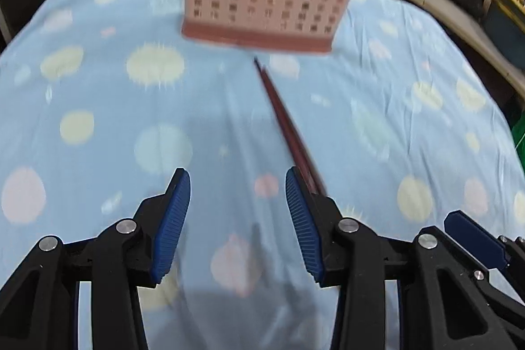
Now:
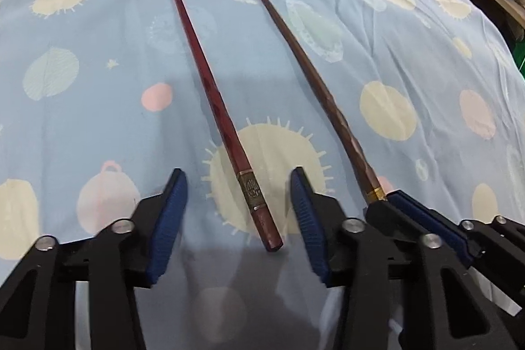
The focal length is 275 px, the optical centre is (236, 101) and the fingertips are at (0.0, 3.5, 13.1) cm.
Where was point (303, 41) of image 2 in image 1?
[363, 143]
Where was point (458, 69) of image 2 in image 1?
[467, 161]
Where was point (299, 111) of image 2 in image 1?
[360, 200]
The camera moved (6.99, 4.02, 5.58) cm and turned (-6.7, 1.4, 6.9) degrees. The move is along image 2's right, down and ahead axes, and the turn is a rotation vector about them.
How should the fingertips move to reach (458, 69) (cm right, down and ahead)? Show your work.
Same point in image 1: (467, 161)
Lens distortion: too large to triangulate
Depth ~ 19.2 cm
Right of the camera ~ 20.5 cm
Down from the camera ~ -3.0 cm
Offset = (right, down, depth) - fingertips = (20.5, -3.0, 19.2) - (0.0, 3.5, 13.1) = (20.5, -6.5, 6.1) cm
Is that point where the fingertips would close? no
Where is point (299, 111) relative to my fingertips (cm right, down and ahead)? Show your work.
Same point in image 1: (360, 200)
Lens distortion: too large to triangulate
Depth ~ 15.7 cm
Right of the camera = (x - centre x) * depth / focal length = (299 - 236) * 15.7 / 275 = 3.6 cm
Down from the camera = (y - centre y) * depth / focal length = (111 - 101) * 15.7 / 275 = 0.6 cm
Offset = (right, down, depth) - fingertips = (3.6, 0.6, 15.7) - (0.0, 3.5, 13.1) = (3.6, -2.9, 2.6) cm
Is that point where the fingertips would close? no
